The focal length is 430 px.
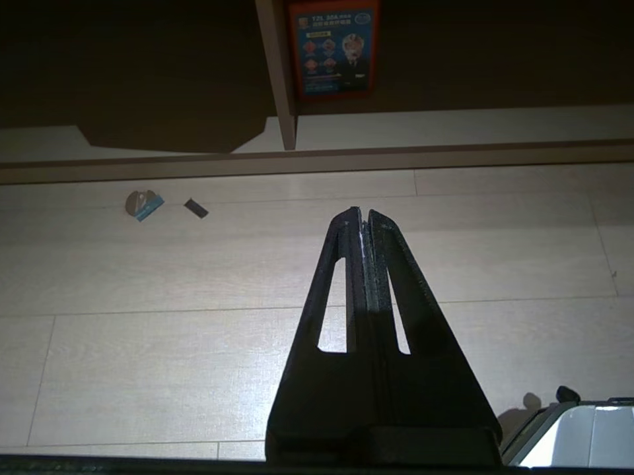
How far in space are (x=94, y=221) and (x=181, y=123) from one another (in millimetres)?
236

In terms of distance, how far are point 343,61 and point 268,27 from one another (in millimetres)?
214

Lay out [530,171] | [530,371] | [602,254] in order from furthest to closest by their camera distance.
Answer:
[530,171] > [602,254] > [530,371]

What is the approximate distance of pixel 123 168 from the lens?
75.7cm

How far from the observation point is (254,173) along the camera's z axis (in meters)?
0.781

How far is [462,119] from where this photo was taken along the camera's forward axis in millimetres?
732

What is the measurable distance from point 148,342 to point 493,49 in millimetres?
790

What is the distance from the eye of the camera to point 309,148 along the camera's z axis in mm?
723

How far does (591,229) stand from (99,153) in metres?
0.852

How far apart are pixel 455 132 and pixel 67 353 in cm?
72.9

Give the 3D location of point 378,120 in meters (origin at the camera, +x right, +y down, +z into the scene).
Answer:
(0.106, -0.202, 0.738)

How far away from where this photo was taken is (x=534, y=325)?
0.666 m

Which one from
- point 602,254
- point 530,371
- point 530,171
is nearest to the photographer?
point 530,371

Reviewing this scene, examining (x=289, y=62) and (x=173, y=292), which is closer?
(x=289, y=62)

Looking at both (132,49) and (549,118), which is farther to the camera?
(132,49)

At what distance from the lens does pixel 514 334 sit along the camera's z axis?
662 millimetres

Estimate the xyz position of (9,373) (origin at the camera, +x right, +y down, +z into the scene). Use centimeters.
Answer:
(-48.4, 21.4, 67.8)

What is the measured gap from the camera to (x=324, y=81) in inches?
28.22

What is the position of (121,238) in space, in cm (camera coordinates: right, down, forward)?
(-34.0, 0.1, 75.6)

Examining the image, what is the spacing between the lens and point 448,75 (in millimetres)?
765

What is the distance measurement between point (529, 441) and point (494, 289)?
0.330 m

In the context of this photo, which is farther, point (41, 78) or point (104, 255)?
point (41, 78)

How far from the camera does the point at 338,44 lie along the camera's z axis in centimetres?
65.3
